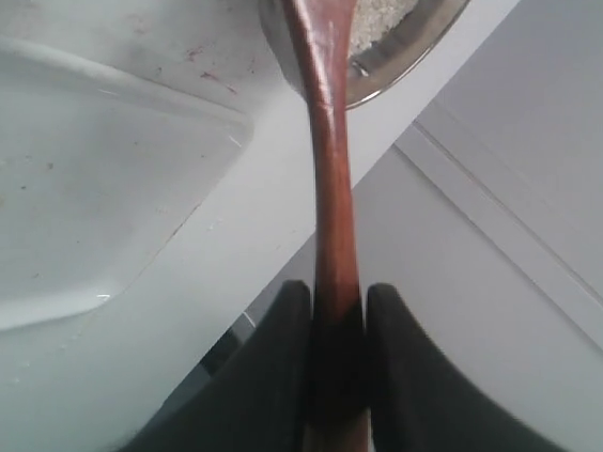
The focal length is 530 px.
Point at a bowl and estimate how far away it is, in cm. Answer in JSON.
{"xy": [376, 68], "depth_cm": 33.4}
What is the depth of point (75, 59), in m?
0.239
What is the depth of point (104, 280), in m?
0.386
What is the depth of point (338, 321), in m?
0.106
